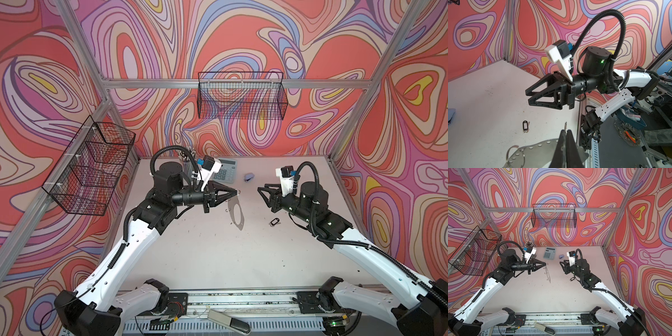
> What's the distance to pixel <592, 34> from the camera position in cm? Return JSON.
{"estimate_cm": 59.1}
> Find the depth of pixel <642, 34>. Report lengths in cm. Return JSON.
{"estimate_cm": 52.7}
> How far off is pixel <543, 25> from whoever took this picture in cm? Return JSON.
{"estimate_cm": 64.9}
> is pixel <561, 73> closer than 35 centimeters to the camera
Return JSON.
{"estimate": true}
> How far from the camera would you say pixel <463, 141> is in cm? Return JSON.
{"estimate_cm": 36.2}
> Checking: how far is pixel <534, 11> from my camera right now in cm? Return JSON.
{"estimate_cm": 62.7}
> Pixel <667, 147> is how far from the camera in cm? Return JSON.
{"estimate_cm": 170.0}
